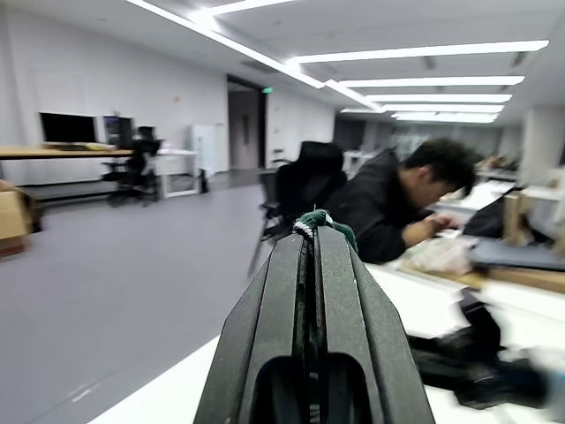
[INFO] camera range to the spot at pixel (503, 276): 28.6 inches
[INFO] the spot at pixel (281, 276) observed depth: 2.8 inches
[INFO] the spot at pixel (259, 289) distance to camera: 2.7 inches
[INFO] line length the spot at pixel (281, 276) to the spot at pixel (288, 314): 0.5 inches
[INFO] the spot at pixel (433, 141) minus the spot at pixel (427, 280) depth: 5.1 inches
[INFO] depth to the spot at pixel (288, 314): 2.4 inches
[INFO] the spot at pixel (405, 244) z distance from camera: 32.7 inches
